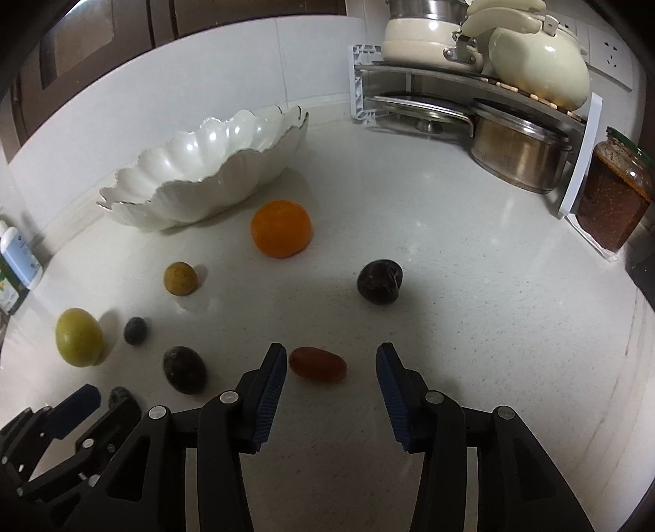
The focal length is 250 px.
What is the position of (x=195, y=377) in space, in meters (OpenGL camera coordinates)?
(-0.074, -0.052, -0.115)

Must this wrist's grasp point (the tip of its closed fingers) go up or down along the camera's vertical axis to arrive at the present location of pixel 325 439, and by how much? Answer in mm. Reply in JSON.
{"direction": "down", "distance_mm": 41}

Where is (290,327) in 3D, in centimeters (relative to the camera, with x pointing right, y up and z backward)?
(-2.5, -2.8, -15.0)

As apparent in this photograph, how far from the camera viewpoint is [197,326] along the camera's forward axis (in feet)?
0.502

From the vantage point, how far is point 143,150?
0.911 feet

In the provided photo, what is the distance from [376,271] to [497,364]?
0.306 feet

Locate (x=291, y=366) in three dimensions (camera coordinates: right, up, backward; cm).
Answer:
(-2.1, -4.4, -12.5)

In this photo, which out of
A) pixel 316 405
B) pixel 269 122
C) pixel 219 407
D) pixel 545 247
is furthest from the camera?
pixel 269 122

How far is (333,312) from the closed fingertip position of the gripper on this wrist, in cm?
3.1

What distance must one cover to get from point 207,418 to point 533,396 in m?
0.163

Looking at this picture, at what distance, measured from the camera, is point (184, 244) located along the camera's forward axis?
0.706 ft

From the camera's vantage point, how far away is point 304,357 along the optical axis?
123 millimetres

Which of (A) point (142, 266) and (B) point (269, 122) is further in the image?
(B) point (269, 122)

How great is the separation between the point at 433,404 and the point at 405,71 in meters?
0.397

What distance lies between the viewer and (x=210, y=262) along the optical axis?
0.194 m

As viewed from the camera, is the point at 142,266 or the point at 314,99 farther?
the point at 314,99

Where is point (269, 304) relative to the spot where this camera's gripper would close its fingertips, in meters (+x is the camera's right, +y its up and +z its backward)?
(-0.042, 0.021, -0.033)

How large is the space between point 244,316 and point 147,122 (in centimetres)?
40.9

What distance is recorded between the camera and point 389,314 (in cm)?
15.0

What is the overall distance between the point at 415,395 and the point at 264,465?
3.30 inches

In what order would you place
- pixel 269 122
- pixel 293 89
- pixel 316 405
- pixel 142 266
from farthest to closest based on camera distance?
pixel 293 89, pixel 269 122, pixel 142 266, pixel 316 405

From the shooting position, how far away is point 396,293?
0.143 m

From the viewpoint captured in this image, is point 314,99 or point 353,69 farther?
point 314,99

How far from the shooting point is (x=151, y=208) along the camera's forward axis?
0.556 ft

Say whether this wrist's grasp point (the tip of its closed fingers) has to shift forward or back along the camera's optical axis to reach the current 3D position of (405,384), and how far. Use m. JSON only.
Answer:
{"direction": "back", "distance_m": 0.050}

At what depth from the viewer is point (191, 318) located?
15.8cm

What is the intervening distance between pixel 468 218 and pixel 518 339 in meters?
0.127
